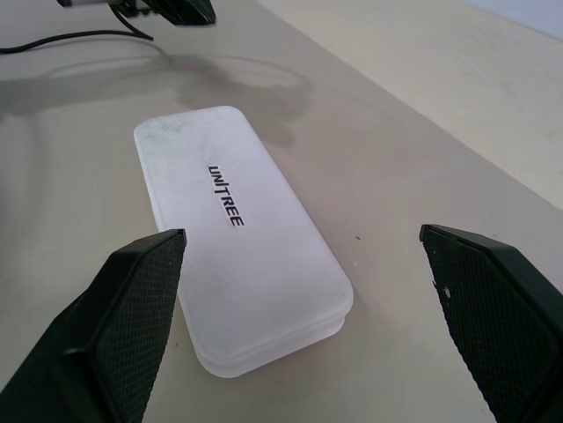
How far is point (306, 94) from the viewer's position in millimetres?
375

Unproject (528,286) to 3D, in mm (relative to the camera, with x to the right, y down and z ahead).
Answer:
(47, 14, 63)

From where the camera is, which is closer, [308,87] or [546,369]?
[546,369]

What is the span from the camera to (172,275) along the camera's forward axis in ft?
0.30

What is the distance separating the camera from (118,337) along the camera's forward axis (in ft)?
0.20

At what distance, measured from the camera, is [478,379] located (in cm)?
7.4

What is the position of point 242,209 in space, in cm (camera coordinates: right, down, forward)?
(-2.1, -0.1, 20.9)

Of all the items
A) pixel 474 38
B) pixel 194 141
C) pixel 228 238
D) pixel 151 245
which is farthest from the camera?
pixel 474 38

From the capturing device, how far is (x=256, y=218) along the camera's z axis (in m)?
0.20

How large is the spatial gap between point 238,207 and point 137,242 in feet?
0.41

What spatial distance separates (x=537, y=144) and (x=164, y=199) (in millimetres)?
385

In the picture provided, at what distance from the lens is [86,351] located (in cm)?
5.5

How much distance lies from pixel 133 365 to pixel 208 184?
16.3 cm

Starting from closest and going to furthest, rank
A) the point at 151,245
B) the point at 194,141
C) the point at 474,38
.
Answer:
the point at 151,245, the point at 194,141, the point at 474,38

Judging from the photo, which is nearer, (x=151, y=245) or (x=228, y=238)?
(x=151, y=245)

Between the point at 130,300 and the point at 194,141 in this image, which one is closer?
the point at 130,300

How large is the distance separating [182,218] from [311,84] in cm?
26.1

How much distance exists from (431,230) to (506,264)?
0.094 feet

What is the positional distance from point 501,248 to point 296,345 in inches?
4.76

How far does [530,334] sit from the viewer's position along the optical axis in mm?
60

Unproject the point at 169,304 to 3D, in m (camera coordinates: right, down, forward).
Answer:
(-0.027, 0.024, 0.088)

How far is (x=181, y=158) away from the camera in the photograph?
23.8 cm

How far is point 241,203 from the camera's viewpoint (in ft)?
0.70
